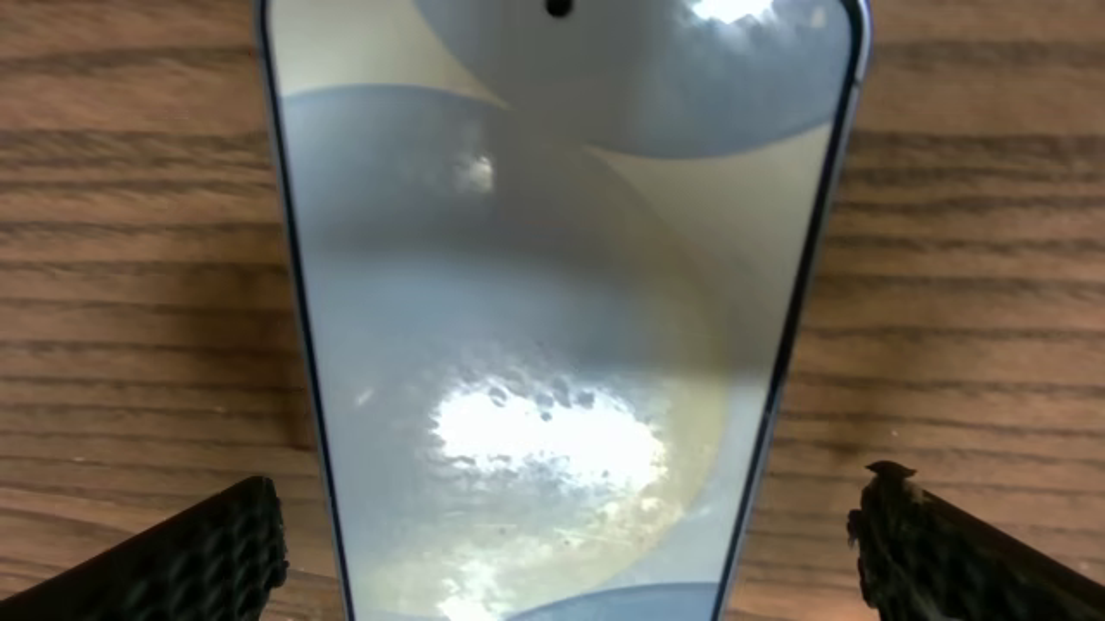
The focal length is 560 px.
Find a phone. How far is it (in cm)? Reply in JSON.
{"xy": [558, 157], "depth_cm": 7.7}
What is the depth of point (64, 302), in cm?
9.3
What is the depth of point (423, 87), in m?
0.073
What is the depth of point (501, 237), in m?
0.081
